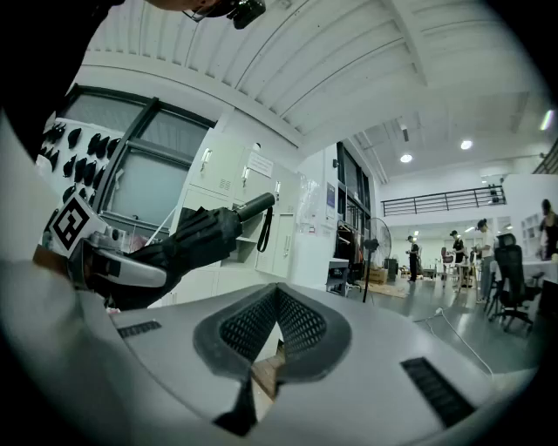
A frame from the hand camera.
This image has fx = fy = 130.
[request] What's the camera depth reading for pixel (234, 118)? (Unit: m) Return JSON.
[reply] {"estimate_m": 1.39}
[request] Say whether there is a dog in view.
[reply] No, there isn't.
[request] What's the camera depth reading for pixel (322, 219)? (Unit: m) Return JSON.
[reply] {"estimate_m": 2.22}
[request] Estimate how far from the lens the umbrella at (196, 239) is. (Unit: m) Return JSON.
[reply] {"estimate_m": 0.16}
[request] How far away from the viewer does pixel (365, 161) sit? (Unit: m) Return JSON.
[reply] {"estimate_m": 4.67}
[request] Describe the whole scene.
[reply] A gripper with dark textured fingers is at the bottom of a fisheye view of a large, bright indoor space with a white ceiling. A folded black umbrella is on the left in front of pale cabinets, near a black-and-white square marker. On the right, several people stand in the background beyond a standing fan, near a black office chair and below a railing.
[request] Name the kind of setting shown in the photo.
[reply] A large indoor workspace
